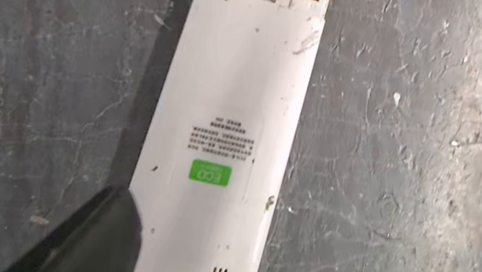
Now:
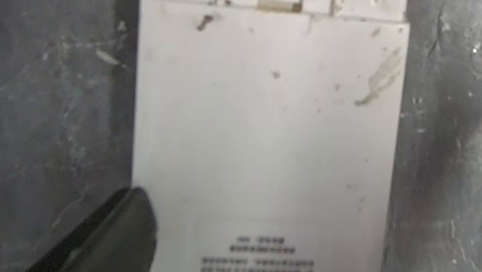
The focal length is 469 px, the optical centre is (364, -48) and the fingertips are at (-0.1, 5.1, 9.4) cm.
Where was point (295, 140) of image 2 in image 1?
[259, 66]
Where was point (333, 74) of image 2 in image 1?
[285, 35]
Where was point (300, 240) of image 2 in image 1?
[250, 126]
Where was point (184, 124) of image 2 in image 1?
[205, 46]
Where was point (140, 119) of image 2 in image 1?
[181, 41]
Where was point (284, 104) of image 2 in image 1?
[257, 46]
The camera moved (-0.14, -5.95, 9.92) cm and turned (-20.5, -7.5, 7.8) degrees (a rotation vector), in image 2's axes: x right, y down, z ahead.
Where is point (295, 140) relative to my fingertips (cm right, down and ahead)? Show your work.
In image 1: (259, 66)
Lens distortion: small
Corrected for the turn = (259, 66) rotated by (20.5, 7.5, -7.8) degrees = (329, -96)
Disparity in y = -96 - 140 = -236 px
Pixels from centre = -96 - (-48) = -48 px
Depth = (focal length * move down - pixels from centre * move ahead) / disparity = (469 * (-5.95) - (-48) * 9.92) / (-236) = (-2790.55 - (-476.16)) / (-236) = -2314.39 / (-236) = 9.8 cm
Right of the camera ~ -1.4 cm
Down from the camera ~ 3.7 cm
Offset = (right, down, depth) - fingertips = (-1.4, 3.7, 9.8) - (-0.1, 5.1, 9.4) = (-1.3, -1.4, 0.4) cm
Would the fingertips close on that exact spot? maybe
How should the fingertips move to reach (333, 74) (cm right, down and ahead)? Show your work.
In image 1: (285, 35)
Lens distortion: small
Corrected for the turn = (285, 35) rotated by (20.5, 7.5, -7.8) degrees = (348, -129)
Disparity in y = -129 - 74 = -203 px
Pixels from centre = -129 - (-48) = -81 px
Depth = (focal length * move down - pixels from centre * move ahead) / disparity = (469 * (-5.95) - (-81) * 9.92) / (-203) = (-2790.55 - (-803.52)) / (-203) = -1987.03 / (-203) = 9.8 cm
Right of the camera ~ -0.6 cm
Down from the camera ~ 2.4 cm
Offset = (right, down, depth) - fingertips = (-0.6, 2.4, 9.8) - (-0.1, 5.1, 9.4) = (-0.5, -2.7, 0.4) cm
Would the fingertips close on that exact spot? no
